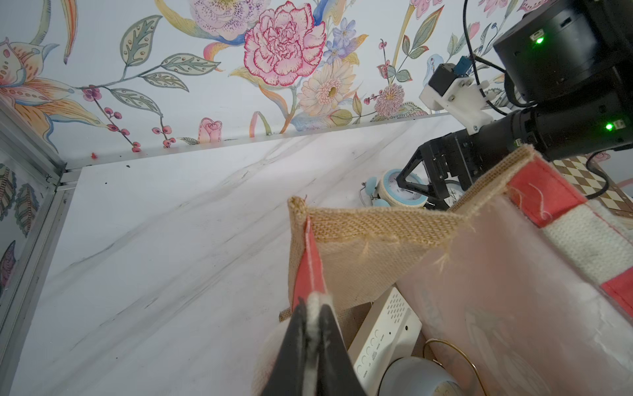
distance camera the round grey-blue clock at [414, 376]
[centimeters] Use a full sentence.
From the lens, the round grey-blue clock at [414, 376] is about 21.2 centimeters away.
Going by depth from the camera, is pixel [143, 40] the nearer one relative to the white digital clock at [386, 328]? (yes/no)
No.
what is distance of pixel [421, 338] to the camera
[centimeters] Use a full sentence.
Pixel [421, 338] lies at roughly 27.0 centimeters from the camera.
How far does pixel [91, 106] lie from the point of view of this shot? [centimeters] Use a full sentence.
Pixel [91, 106] sits 36.0 centimeters from the camera.
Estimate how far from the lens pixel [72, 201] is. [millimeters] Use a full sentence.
Pixel [72, 201] lies at roughly 345 millimeters from the camera.
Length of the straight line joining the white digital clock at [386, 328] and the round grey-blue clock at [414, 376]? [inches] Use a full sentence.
The estimated distance from the round grey-blue clock at [414, 376] to the white digital clock at [386, 328] is 1.8 inches.
